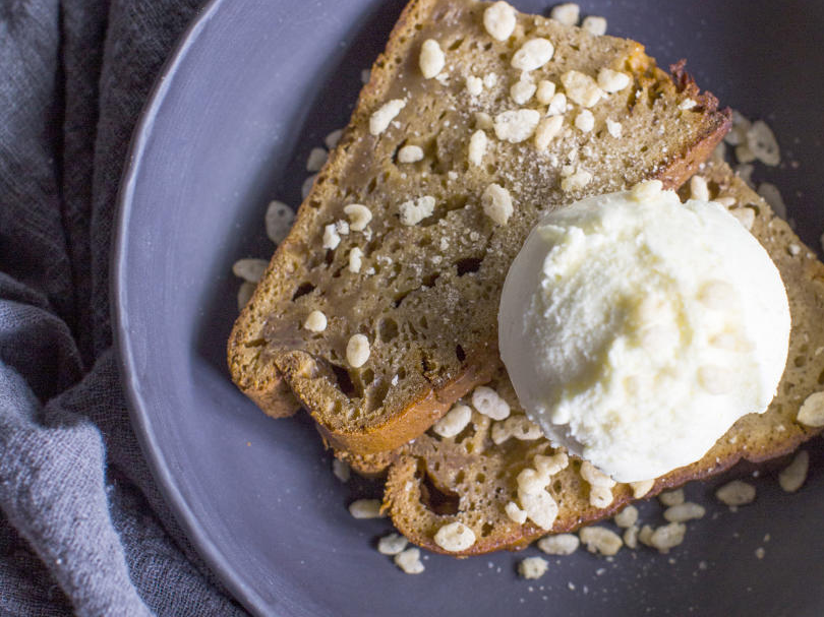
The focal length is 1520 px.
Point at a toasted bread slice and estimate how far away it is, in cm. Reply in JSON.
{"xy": [514, 439], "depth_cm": 30.4}
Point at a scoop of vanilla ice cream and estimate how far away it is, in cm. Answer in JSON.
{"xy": [642, 327], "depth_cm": 26.0}
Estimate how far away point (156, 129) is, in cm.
28.4
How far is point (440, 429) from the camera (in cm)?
30.2
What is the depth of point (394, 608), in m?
0.309
